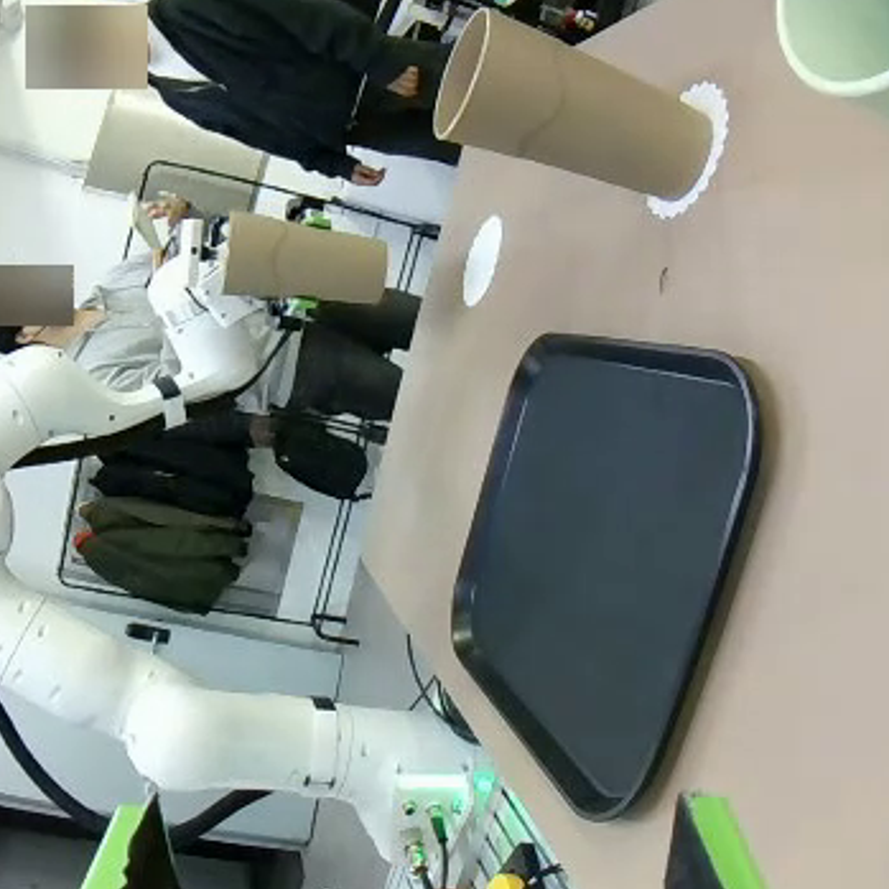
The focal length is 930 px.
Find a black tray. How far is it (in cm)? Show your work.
Pixel: (627, 444)
Edge pixels: (540, 764), (657, 347)
Apparent span = sqrt((657 - 540)**2 + (764 - 347)**2) = 433 px
Physical span ~ 26.3 cm
Distance = focal length * physical span / apparent span = 930 * 26.3 / 433 = 56.5 cm
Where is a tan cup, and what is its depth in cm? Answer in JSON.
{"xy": [526, 98], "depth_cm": 47.4}
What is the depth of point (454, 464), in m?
0.873
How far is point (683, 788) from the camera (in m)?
0.436
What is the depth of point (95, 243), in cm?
391.1
